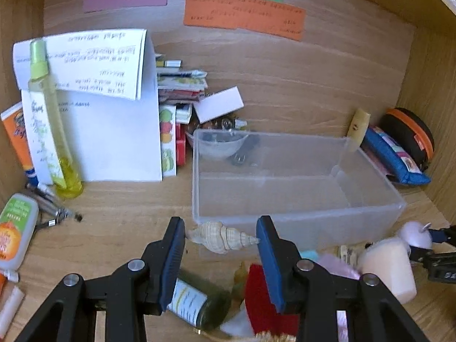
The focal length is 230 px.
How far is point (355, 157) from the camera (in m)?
0.315
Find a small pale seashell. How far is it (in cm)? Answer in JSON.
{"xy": [220, 239], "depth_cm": 12.3}
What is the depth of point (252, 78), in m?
0.382
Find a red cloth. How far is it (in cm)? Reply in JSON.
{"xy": [263, 316], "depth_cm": 13.0}
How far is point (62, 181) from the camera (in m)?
0.248
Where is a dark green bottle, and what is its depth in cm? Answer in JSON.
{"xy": [200, 303], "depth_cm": 14.4}
